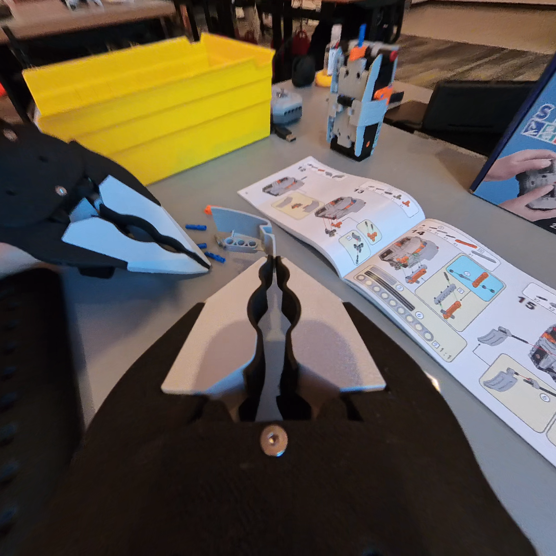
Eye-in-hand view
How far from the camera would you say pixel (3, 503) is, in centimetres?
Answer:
The z-distance from the camera to pixel (3, 503) is 11.9 centimetres.
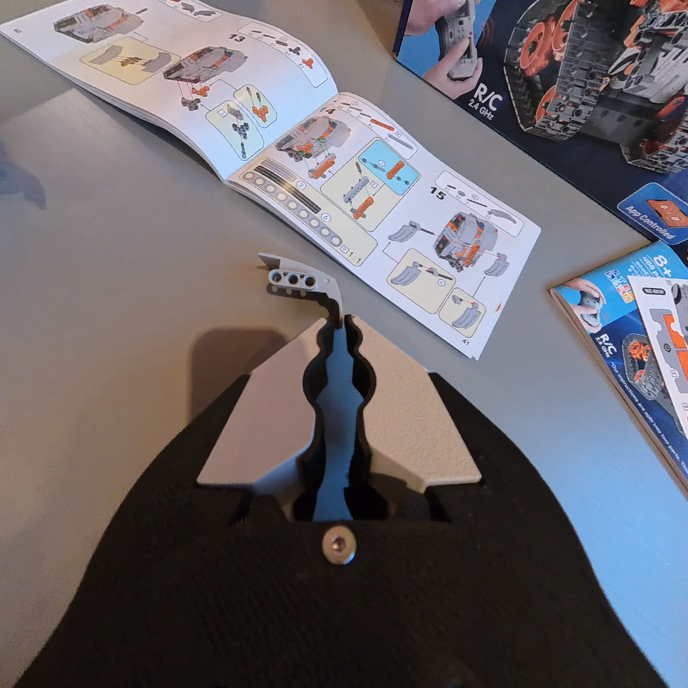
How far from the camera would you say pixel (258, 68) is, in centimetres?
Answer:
The z-distance from the camera to pixel (258, 68) is 19.0 centimetres.
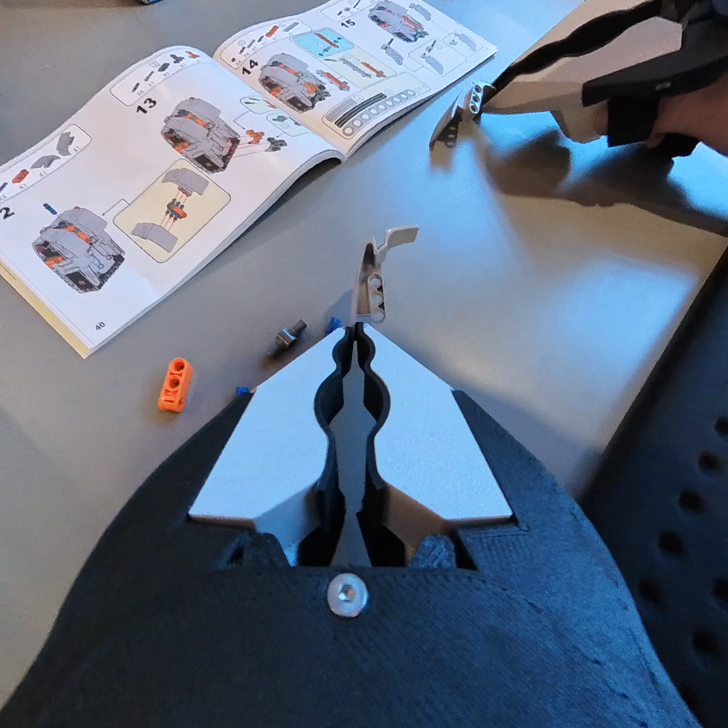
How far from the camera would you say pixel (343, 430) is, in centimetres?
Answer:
The z-distance from the camera to pixel (343, 430) is 15.8 centimetres.
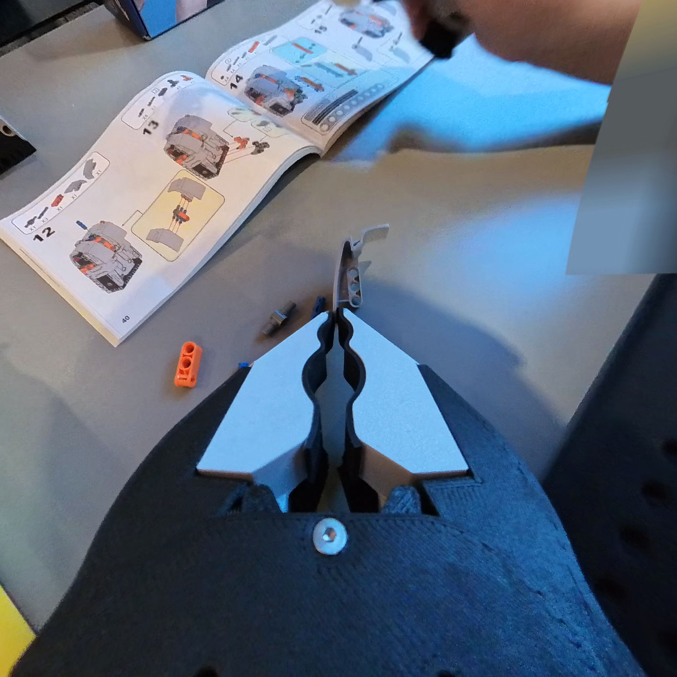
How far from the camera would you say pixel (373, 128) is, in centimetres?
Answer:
The z-distance from the camera to pixel (373, 128) is 21.1 centimetres.
